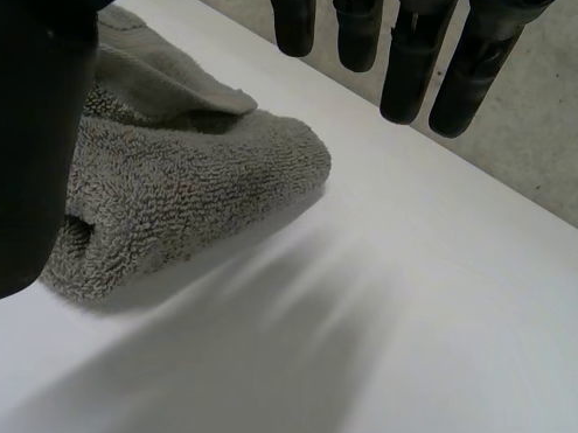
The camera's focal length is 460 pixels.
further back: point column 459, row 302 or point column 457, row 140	point column 457, row 140
